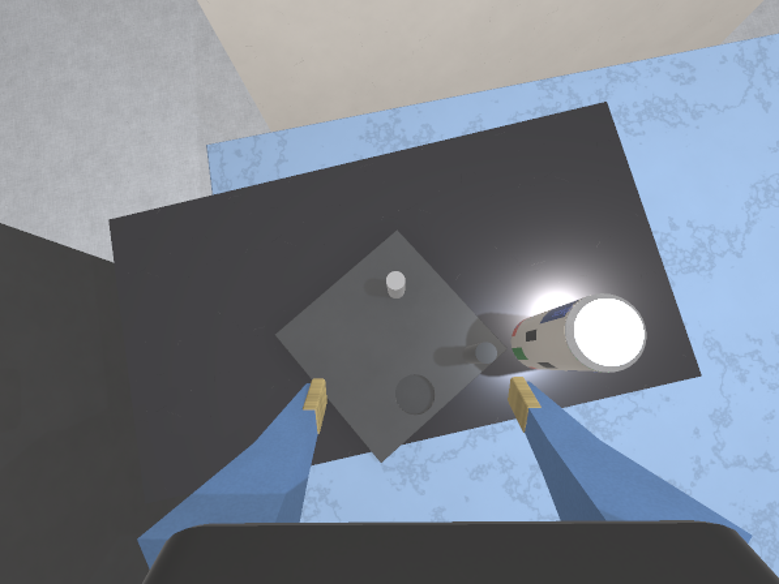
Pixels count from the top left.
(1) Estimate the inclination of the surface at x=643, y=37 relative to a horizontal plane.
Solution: 90 deg
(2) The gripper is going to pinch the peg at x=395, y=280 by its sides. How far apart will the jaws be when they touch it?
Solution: 17 millimeters
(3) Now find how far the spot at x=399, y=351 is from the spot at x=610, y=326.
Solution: 186 millimeters
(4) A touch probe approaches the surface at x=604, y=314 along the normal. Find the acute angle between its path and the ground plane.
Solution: 90 deg
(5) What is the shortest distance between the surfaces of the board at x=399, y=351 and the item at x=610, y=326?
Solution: 6 millimeters
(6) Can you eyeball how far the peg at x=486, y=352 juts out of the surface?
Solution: 66 millimeters
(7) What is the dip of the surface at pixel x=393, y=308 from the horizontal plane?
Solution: 0 deg
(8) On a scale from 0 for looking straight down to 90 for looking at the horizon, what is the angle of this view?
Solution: 11 deg
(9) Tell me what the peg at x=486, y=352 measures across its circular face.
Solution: 18 millimeters
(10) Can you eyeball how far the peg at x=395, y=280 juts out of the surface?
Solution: 46 millimeters
